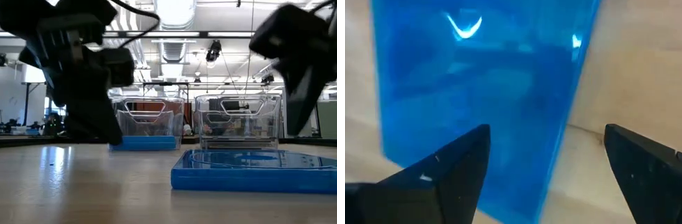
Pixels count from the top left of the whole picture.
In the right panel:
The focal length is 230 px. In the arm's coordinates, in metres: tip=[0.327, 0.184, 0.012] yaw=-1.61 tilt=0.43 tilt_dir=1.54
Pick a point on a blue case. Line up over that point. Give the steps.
Blue case: pixel (476, 64)
Where the gripper would land: (564, 121)
Error right in the image ≈ -0.056 m
Error up in the image ≈ 0.028 m
Image right, in the arm's axes = (cos(yaw), sin(yaw)) = (cos(-1.61), sin(-1.61)) = (-0.039, -0.999)
Image up, in the arm's axes = (-sin(yaw), cos(yaw)) = (0.999, -0.039)
Move = error right × image right + error up × image up = -0.056 × (-0.039, -0.999) + 0.028 × (0.999, -0.039) = (0.030, 0.055) m
New position = tip + move = (0.327, 0.184) + (0.030, 0.055) = (0.357, 0.239) m
Length of the move = √(0.030² + 0.055²) = 0.063 m
Already lined up (within 0.02 m)? 0.063 ≥ 0.02, so no
